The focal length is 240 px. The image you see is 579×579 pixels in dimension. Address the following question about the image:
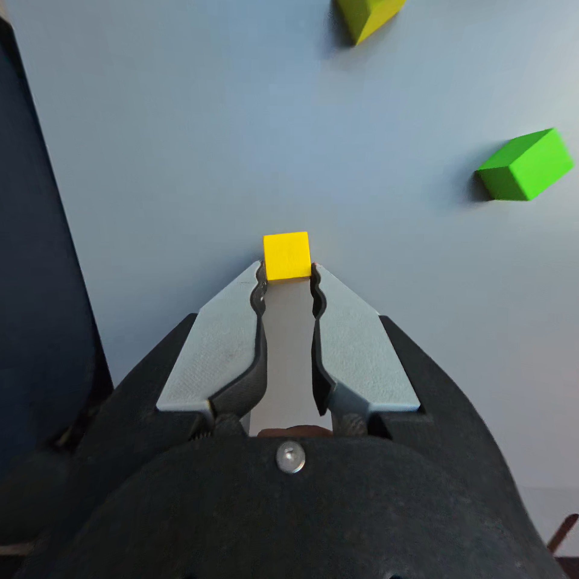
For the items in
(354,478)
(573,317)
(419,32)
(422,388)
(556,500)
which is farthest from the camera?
(556,500)

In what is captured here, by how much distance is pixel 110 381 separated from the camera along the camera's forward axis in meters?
0.205

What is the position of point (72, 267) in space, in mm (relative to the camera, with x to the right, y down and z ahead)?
(-146, -15, 164)

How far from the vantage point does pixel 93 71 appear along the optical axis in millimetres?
130

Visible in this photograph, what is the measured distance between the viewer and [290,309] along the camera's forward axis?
0.182 meters

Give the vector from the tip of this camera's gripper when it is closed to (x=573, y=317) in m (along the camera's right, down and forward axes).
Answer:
(0.220, 0.035, 0.035)

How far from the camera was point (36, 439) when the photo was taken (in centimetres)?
16.9

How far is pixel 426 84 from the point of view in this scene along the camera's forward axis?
0.136 metres

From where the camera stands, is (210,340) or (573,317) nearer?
(210,340)

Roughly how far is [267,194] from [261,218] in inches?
0.59

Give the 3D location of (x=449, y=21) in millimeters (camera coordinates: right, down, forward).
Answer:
(83, -139, 126)

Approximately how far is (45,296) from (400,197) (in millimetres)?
232

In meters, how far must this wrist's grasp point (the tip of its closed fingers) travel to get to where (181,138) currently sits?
0.098

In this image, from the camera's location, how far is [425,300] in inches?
7.13

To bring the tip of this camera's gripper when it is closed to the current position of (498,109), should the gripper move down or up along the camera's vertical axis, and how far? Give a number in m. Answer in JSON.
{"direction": "up", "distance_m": 0.090}

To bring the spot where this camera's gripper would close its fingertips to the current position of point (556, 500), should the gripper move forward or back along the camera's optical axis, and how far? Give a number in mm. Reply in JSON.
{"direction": "forward", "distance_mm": 204}

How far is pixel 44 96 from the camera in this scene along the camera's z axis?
13.3 cm

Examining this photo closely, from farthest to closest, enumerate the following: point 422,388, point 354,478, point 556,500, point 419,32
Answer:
point 556,500 > point 419,32 > point 422,388 > point 354,478

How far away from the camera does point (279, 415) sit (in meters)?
0.216

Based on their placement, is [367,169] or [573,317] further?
[573,317]

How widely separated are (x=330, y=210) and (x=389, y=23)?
96mm

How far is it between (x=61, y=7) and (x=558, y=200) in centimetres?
30.2

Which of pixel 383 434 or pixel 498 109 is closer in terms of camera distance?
pixel 383 434

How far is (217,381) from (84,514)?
0.110 ft

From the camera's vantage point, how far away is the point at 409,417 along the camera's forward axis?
6.1cm

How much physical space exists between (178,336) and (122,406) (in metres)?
0.026

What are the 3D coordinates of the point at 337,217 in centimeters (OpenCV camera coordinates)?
(3.2, -4.7, 16.0)
